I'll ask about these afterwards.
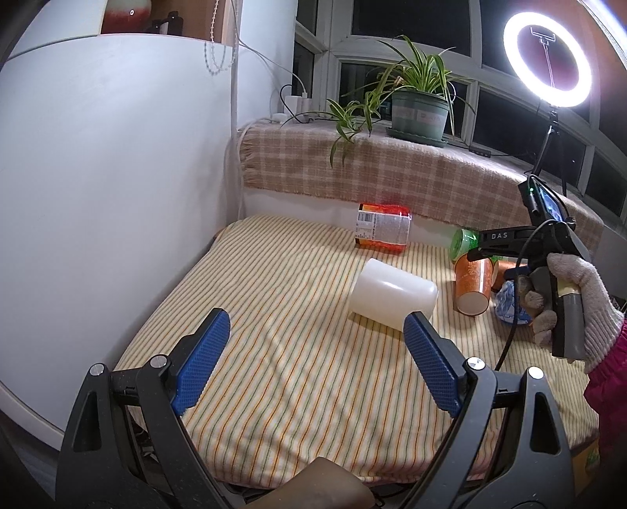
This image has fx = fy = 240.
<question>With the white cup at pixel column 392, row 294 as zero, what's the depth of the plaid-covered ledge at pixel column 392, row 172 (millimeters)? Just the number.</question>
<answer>147</answer>
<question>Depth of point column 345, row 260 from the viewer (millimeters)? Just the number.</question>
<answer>414</answer>
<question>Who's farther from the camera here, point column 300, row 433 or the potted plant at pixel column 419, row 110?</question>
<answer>potted plant at pixel column 419, row 110</answer>
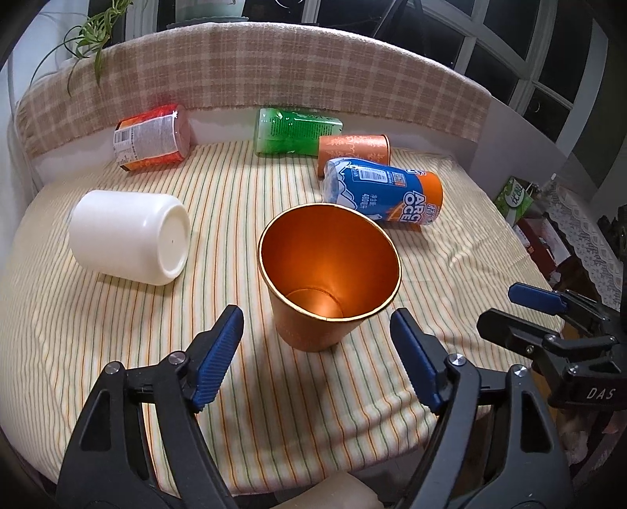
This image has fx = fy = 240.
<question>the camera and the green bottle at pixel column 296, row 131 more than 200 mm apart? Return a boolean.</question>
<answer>true</answer>
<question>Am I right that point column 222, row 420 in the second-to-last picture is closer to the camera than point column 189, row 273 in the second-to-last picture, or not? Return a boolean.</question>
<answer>true</answer>
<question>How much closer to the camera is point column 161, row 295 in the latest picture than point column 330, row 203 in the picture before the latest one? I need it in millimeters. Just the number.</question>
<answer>307</answer>
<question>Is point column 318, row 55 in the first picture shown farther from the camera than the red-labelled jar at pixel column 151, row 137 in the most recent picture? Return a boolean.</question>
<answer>true</answer>
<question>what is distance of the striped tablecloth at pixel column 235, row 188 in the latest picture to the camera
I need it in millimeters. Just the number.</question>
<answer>276</answer>
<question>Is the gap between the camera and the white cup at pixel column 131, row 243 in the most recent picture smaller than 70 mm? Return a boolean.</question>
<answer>false</answer>
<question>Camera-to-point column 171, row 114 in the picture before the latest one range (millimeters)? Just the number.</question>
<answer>295</answer>
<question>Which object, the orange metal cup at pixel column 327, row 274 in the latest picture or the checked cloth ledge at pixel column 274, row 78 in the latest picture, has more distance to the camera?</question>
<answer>checked cloth ledge</answer>
